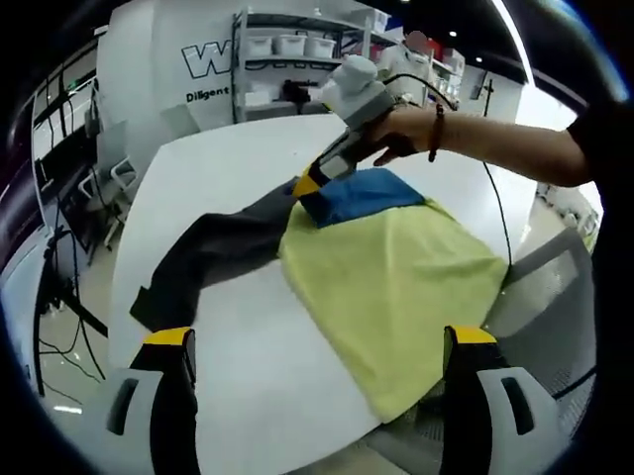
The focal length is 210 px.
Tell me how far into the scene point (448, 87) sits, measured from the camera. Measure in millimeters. Estimated at 2916 millimeters.
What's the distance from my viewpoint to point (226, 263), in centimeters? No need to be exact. It's 27 centimeters away.
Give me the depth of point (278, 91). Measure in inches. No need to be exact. I'd say 82 inches.
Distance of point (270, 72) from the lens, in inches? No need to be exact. About 79 inches.
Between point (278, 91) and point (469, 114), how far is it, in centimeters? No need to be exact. Looks like 262 centimeters.
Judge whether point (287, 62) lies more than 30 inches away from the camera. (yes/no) Yes
